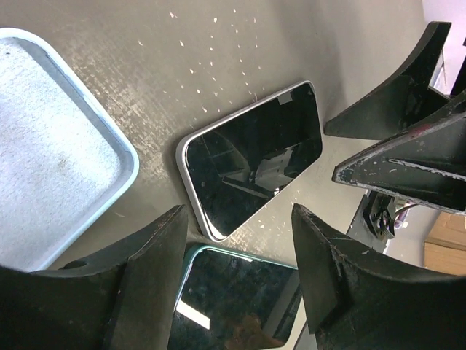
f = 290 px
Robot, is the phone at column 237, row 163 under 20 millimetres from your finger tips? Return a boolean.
false
